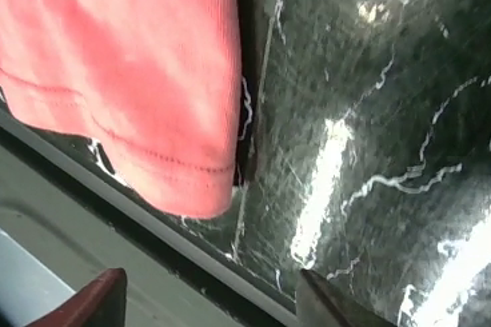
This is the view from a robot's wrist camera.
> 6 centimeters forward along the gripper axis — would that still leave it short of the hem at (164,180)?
no
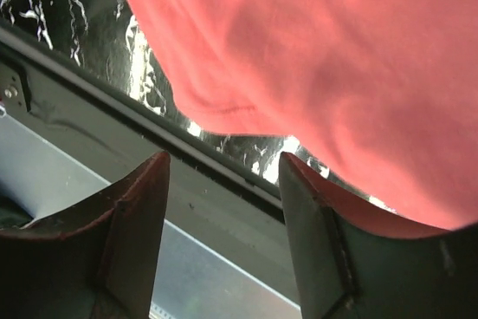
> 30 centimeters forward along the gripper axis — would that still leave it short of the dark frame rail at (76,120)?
no
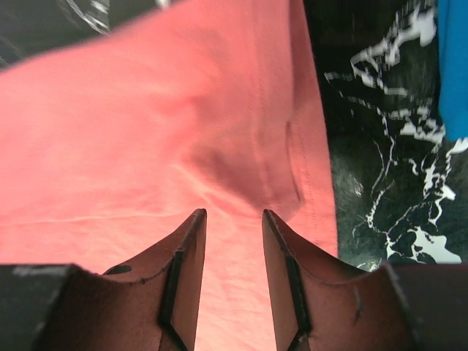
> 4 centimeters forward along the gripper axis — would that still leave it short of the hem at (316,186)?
no
